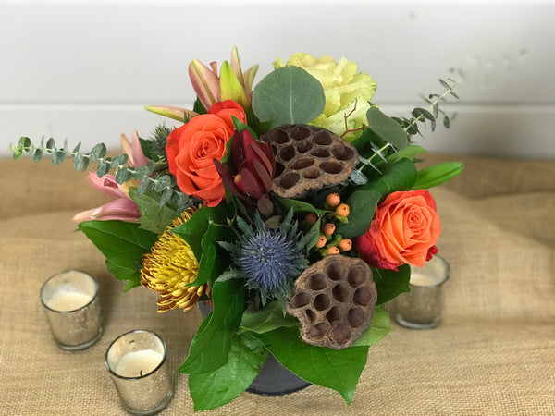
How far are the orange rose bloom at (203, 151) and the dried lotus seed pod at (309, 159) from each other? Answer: 0.083 metres
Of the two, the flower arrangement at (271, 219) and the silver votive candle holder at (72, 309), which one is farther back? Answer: the silver votive candle holder
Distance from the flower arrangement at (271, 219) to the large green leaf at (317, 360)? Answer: 0.124 metres
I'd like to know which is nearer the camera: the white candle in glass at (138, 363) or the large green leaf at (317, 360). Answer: the large green leaf
